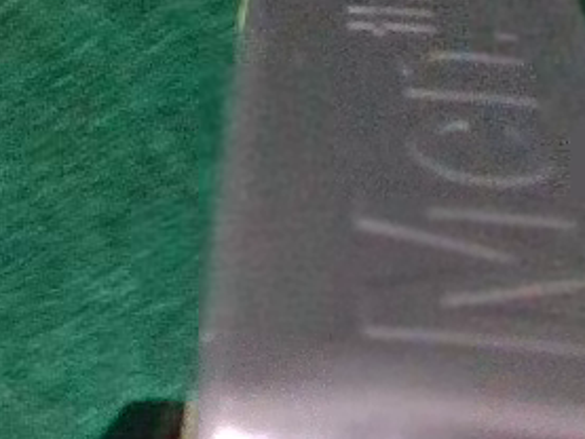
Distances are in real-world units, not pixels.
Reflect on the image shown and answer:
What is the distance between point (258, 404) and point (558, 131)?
0.136 feet

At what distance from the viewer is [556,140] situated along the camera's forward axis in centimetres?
10.5

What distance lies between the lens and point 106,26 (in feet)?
0.89

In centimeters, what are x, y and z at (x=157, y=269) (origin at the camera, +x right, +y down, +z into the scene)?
(-3.0, 1.1, 28.7)

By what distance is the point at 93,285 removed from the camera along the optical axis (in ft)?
0.94

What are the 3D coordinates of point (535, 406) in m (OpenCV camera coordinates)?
(0.015, 0.011, 0.078)

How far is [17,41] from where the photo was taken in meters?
0.27

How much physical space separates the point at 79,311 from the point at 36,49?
0.194 feet

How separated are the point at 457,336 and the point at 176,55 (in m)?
0.20

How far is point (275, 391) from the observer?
79 mm

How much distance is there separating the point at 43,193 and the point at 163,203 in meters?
0.03

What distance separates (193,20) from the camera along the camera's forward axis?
272 millimetres

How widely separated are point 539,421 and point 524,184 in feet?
0.09

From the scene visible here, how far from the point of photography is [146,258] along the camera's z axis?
286 millimetres

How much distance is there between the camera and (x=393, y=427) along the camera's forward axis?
78mm

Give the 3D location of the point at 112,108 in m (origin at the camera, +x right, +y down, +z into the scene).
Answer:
(-0.039, -0.024, 0.277)

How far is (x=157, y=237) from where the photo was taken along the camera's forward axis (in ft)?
0.94
